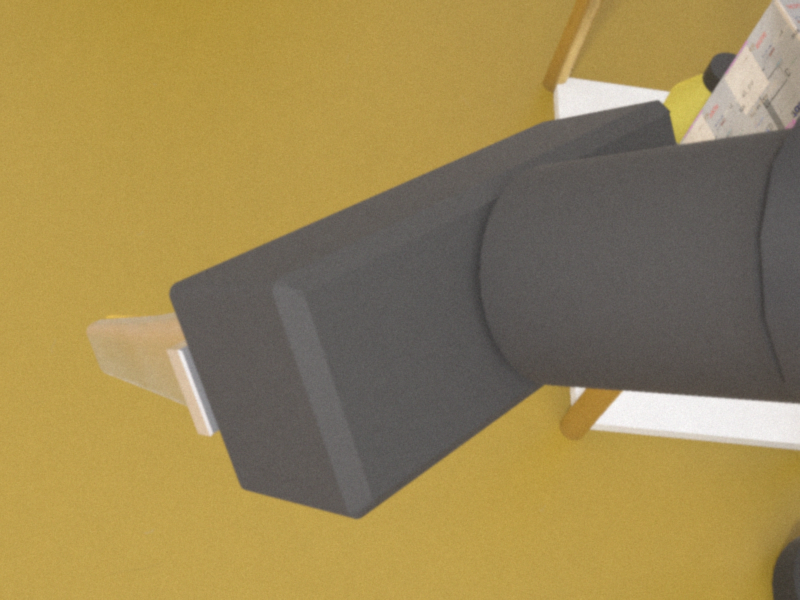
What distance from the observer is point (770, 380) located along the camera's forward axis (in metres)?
0.149

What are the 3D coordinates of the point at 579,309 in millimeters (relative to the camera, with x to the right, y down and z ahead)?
(32, 2, 167)

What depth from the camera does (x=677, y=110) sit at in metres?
0.648

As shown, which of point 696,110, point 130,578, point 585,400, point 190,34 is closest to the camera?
point 130,578

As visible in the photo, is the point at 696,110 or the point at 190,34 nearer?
the point at 696,110

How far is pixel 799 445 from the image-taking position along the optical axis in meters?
0.649

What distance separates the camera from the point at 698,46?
2.759ft

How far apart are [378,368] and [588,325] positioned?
0.038 m

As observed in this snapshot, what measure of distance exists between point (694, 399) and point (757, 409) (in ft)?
0.150

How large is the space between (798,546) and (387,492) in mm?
501

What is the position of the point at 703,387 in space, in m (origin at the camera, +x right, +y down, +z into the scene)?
(0.052, 0.015, 0.161)

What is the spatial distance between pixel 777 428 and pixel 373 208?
0.530 meters

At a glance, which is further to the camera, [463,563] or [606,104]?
[606,104]

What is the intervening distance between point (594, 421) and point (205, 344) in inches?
17.97

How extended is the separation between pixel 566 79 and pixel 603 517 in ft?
1.186

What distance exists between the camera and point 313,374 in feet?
0.535

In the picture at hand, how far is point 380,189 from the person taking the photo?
2.326ft

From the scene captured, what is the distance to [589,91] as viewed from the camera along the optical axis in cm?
77.8

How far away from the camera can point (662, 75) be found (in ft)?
2.676

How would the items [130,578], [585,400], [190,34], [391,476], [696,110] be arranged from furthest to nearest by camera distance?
[190,34] → [696,110] → [585,400] → [130,578] → [391,476]

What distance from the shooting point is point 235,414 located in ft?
0.611

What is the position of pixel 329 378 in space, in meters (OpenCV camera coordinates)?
(-0.012, 0.014, 0.163)

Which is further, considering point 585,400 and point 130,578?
point 585,400
